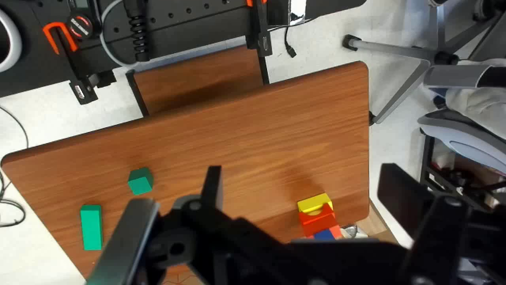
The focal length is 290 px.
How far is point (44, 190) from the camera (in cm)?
46.8
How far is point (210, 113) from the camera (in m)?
0.455
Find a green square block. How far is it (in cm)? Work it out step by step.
Position in the image: (141, 176)
Edges: (137, 169), (144, 193)
Apparent span = √((144 - 137)² + (193 - 169)²) = 25 px
Physical span ≈ 4.0 cm
Depth = focal length × physical span / apparent span = 290 × 4.0 / 25 = 46.4 cm
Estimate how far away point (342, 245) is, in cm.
9.2
